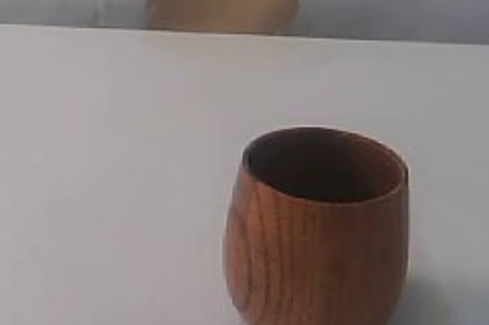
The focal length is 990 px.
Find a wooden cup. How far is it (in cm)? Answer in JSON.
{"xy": [316, 235], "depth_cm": 38.1}
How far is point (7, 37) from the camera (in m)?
0.731
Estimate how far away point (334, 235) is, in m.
0.380
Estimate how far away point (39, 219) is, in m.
0.508
